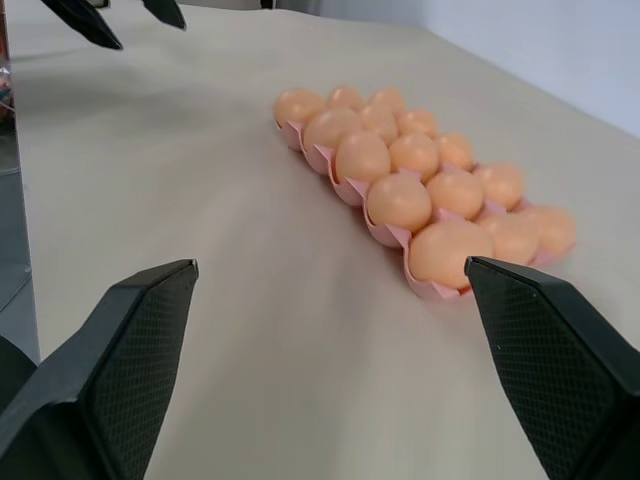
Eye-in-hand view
- From this vantage point, how far off is the surface at x=343, y=179? I need it in mm.
- Approximately 271 mm.
- Please report the distance between the lens and the surface at x=397, y=185. I need it in mm.
- Approximately 246 mm.
- What's the extra depth of the surface at x=259, y=161 beyond the surface at x=108, y=339? I need it in mm.
- Approximately 270 mm.
- Does the surface at x=144, y=375 fall at a range of less than 100 mm from the camera?
- Yep.
